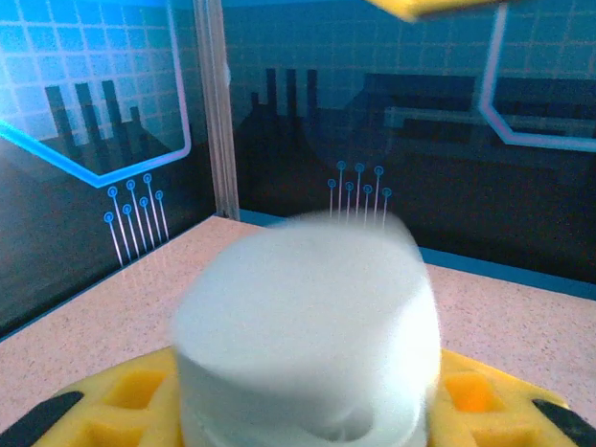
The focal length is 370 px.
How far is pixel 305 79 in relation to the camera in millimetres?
672

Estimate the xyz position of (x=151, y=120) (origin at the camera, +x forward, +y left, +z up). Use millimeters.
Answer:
(655, 258, 183)

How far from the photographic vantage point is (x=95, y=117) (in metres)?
0.564

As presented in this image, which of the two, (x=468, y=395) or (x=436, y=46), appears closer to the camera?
(x=468, y=395)

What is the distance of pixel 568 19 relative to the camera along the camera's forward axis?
0.472 meters

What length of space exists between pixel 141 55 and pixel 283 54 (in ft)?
0.793

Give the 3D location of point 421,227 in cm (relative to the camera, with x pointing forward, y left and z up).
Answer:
(67.8, -22.4, -0.7)

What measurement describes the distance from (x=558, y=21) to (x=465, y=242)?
1.135 feet

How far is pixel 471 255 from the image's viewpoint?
65.1 centimetres

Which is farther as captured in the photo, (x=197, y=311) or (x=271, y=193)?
(x=271, y=193)

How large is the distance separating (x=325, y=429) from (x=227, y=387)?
15mm

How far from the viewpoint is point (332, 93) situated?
2.158ft

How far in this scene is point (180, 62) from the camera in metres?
0.683

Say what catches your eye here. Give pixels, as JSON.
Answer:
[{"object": "pale case", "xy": [309, 326]}]

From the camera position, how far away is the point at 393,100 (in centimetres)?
61.3

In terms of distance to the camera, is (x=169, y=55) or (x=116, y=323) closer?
(x=116, y=323)

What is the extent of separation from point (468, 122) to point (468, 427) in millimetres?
601

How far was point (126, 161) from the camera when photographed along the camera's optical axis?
0.628 meters
